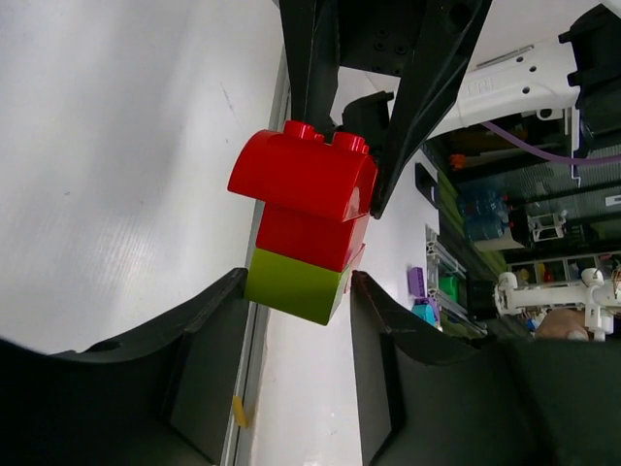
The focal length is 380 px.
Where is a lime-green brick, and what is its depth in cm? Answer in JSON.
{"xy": [305, 290], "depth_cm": 13.2}
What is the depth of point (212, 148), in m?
0.43
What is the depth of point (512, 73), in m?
0.41
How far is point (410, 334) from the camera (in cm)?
8.4
